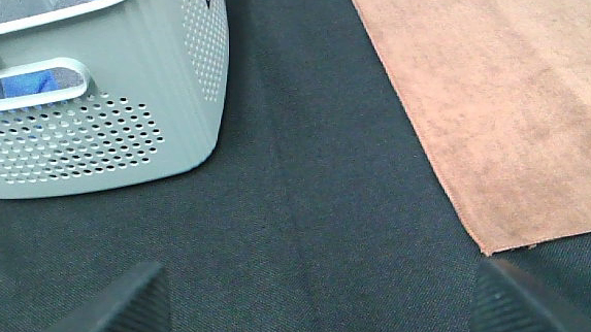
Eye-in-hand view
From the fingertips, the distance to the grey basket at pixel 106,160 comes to 14.2 inches.
